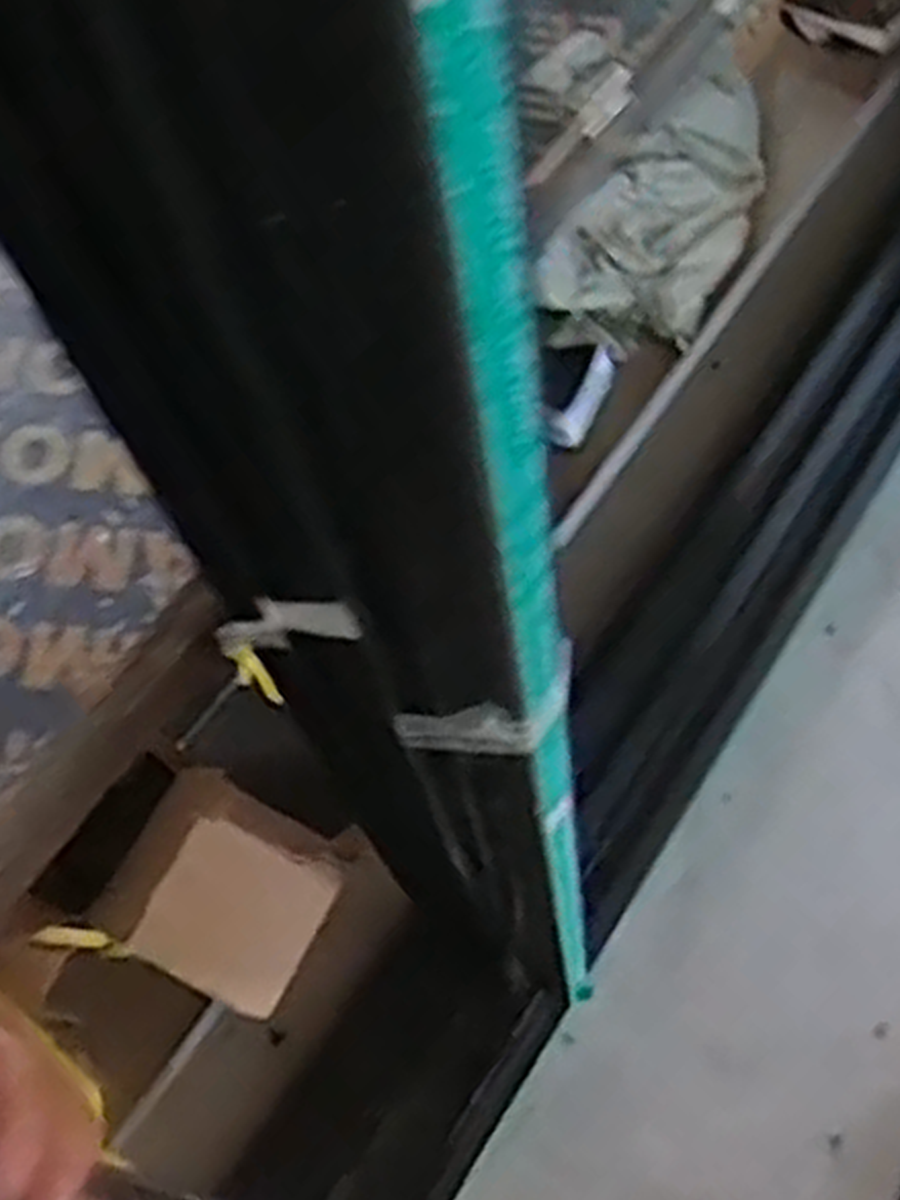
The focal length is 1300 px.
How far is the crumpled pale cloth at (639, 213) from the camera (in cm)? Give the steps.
Edge pixels: (593, 32), (593, 343)
True span ≈ 34.9 cm
Span in pixels = 343 − 32 = 311 px
Distance from the camera = focal length × true span ÷ span in pixels = 1300 × 34.9 ÷ 311 = 145.9 cm
